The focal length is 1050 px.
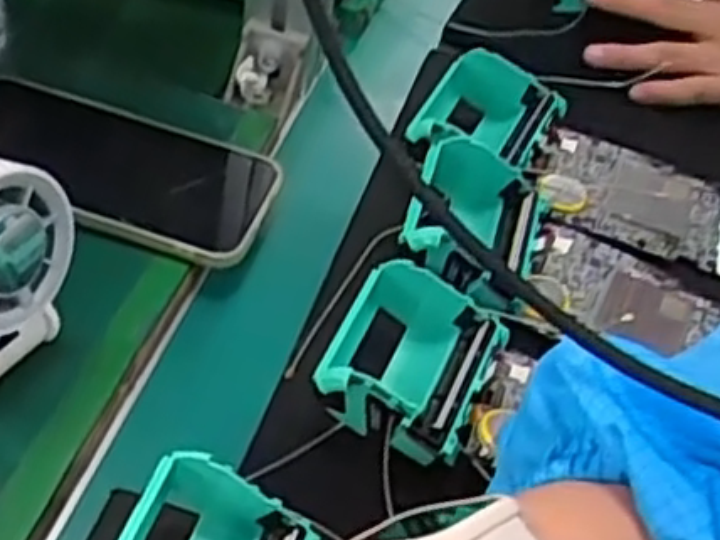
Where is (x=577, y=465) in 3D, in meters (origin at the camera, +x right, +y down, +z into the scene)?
(0.067, 0.061, 0.327)

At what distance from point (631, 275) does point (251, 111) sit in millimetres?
218

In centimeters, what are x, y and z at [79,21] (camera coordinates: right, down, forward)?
(-16.8, -14.9, 62.8)

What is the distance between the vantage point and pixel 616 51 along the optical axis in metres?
0.636

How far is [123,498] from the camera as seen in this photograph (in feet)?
1.286

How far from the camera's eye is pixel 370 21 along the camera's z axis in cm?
66.6

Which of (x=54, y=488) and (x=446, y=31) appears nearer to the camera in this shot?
(x=54, y=488)

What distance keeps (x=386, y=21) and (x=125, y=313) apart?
11.95 inches

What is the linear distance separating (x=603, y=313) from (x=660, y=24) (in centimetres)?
23.0

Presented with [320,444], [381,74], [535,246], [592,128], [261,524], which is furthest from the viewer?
[381,74]

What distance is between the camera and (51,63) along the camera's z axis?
0.578 metres

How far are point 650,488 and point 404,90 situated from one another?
0.393 m

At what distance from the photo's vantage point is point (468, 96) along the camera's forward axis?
1.881ft

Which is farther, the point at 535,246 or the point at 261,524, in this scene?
the point at 535,246

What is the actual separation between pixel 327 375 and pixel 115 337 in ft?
0.326

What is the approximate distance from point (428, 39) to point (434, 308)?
0.843ft

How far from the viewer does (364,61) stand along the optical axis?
0.647 m

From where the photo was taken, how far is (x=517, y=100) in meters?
0.565

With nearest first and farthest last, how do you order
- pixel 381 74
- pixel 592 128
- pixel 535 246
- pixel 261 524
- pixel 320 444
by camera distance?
pixel 261 524 → pixel 320 444 → pixel 535 246 → pixel 592 128 → pixel 381 74

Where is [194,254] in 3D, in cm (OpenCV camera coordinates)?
(-7.5, -0.7, 47.1)

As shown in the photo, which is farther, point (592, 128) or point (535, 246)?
point (592, 128)

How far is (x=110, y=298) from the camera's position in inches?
17.86

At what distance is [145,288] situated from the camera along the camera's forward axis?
466 millimetres
